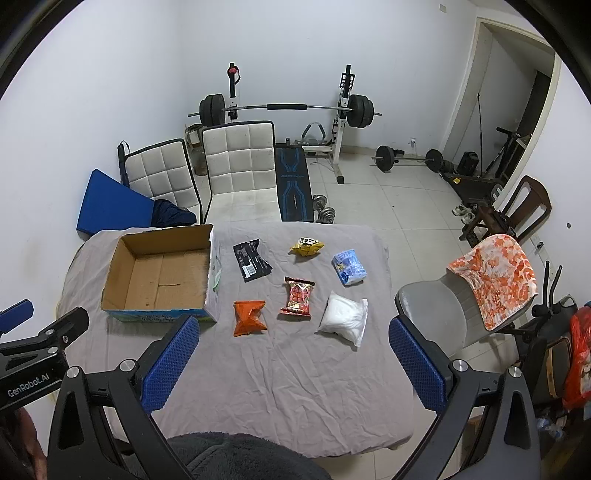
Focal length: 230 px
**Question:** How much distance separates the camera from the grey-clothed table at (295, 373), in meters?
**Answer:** 0.50

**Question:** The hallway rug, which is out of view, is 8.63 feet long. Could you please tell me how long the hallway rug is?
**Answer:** The hallway rug is 8.63 feet long.

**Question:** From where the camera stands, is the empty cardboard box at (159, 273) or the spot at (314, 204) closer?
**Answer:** empty cardboard box at (159, 273)

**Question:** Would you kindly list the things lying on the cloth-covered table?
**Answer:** On the table there are an open cardboard box and several packets in black, yellow, blue, orange, red and white.

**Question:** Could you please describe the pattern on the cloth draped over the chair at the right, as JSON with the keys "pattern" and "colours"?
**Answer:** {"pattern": "floral", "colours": ["orange", "white"]}

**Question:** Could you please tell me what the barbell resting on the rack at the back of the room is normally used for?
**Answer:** Lifting weights for exercise

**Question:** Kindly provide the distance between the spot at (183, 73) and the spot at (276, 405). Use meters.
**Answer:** 2.43

